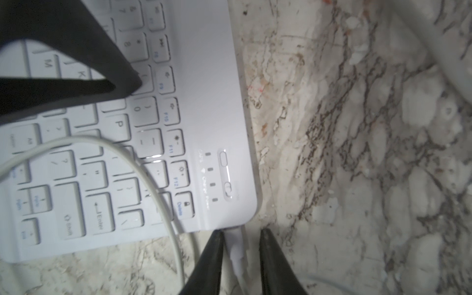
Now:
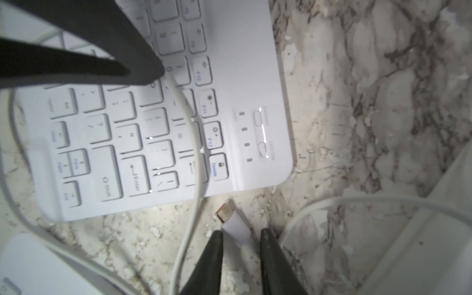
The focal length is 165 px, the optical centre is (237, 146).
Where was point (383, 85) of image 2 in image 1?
[413, 244]
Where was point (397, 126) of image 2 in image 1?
[422, 283]
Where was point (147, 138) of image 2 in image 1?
moved
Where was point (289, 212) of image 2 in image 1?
out of view
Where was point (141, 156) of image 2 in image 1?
moved
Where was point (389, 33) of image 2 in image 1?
[422, 198]
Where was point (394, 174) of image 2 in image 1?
out of view
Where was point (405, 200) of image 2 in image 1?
out of view
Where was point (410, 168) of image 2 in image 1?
out of view
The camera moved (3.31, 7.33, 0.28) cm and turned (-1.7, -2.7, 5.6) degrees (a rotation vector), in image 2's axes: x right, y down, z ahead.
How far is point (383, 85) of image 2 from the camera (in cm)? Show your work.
Same point in image 1: (413, 244)
Lens distortion: small, but non-square pixels can throw off triangulation
Depth by eye ≈ 9.2 cm
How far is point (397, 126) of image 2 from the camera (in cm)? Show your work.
Same point in image 1: (422, 283)
Lens distortion: small, but non-square pixels can throw off triangulation
Depth by eye ≈ 9.3 cm
